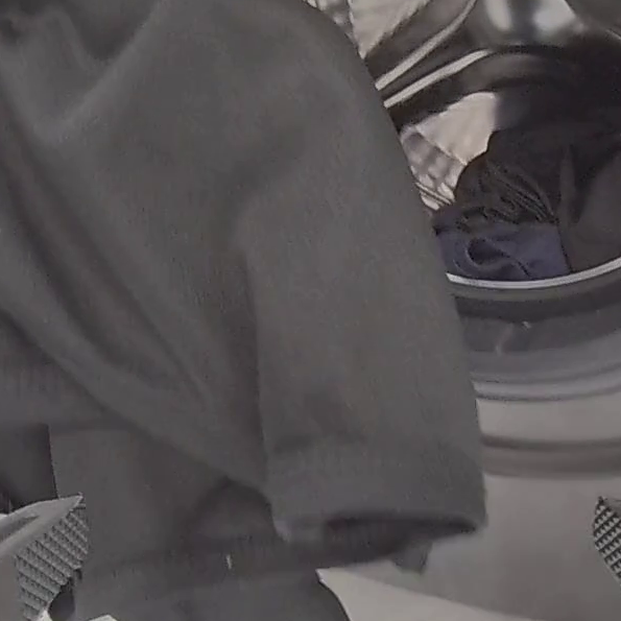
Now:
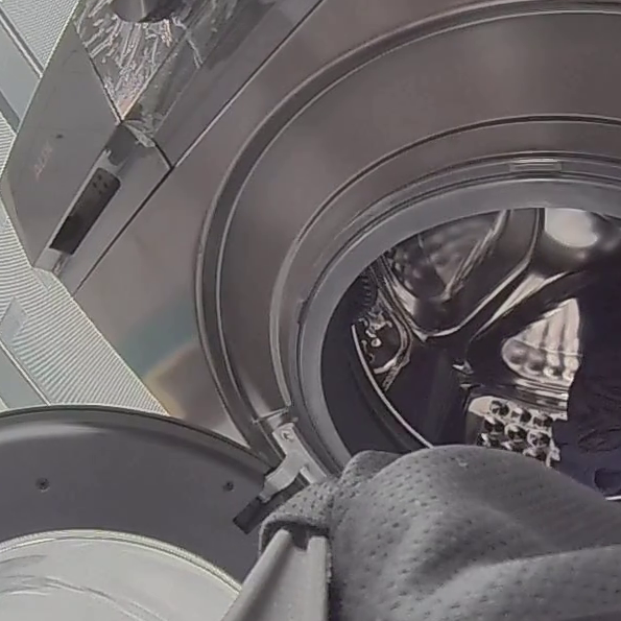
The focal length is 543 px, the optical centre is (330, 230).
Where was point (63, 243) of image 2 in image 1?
out of view
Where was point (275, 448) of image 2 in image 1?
hidden
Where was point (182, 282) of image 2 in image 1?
out of view
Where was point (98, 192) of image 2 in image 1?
out of view
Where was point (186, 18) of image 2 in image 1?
out of view
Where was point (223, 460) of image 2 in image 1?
hidden
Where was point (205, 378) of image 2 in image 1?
out of view
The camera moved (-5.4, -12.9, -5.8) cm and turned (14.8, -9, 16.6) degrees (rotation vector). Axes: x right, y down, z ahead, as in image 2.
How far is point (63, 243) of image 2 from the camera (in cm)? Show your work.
Same point in image 1: out of view, so can't triangulate
Depth by eye ≈ 40.1 cm
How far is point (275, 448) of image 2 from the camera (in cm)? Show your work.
Same point in image 1: hidden, so can't triangulate
Depth by eye ≈ 40.7 cm
